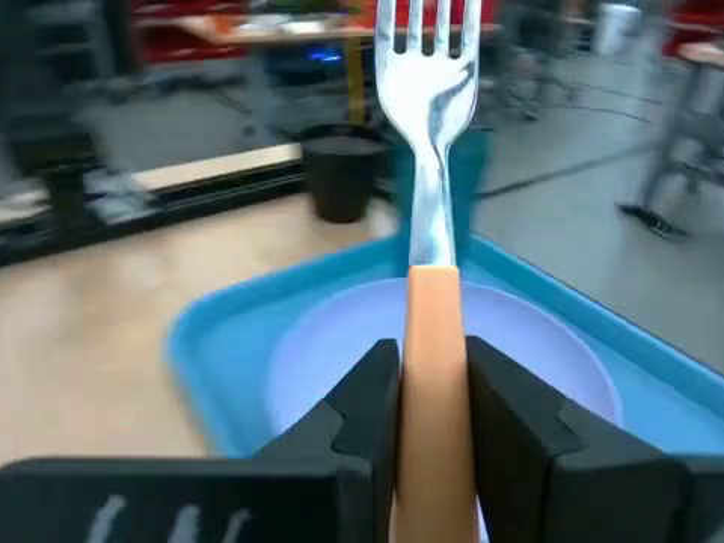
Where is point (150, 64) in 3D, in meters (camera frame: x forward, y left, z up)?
(3.083, 1.326, 1.300)

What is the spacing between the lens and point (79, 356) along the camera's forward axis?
0.40 m

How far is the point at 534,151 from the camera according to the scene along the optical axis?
2871 mm

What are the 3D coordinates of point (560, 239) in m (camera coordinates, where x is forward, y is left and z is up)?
(2.045, -0.840, 0.137)

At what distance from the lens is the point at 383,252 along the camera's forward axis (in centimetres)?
52.4

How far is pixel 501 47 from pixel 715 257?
173.0cm

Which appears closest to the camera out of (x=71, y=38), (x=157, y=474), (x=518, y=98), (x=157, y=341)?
(x=157, y=474)

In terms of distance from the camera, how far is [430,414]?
0.09 meters

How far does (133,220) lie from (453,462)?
0.56 m

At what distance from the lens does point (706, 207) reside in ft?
7.67

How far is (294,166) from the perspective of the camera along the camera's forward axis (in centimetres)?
69.3

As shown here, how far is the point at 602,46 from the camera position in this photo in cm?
463.3

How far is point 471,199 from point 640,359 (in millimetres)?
200

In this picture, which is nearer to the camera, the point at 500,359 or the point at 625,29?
the point at 500,359

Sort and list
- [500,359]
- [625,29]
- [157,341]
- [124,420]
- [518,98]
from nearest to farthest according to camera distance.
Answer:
[500,359]
[124,420]
[157,341]
[518,98]
[625,29]

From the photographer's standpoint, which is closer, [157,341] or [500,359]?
[500,359]

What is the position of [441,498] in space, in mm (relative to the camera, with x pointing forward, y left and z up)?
(81, -13, -38)

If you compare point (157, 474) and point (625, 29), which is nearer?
point (157, 474)

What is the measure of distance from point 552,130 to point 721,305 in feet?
6.09

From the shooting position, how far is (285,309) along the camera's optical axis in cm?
46.0

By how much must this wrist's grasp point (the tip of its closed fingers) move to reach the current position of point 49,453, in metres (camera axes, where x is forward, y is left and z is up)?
(0.222, 0.223, -0.103)

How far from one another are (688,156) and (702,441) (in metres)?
2.60

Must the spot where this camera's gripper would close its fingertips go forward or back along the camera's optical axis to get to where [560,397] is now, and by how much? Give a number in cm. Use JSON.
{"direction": "back", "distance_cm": 3.4}

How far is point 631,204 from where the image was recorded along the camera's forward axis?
90.07 inches

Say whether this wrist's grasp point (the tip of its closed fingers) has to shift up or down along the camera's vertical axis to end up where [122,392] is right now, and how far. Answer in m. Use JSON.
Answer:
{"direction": "down", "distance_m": 0.073}

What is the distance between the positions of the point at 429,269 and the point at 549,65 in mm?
3701

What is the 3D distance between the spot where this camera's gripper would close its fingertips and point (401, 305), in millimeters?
330
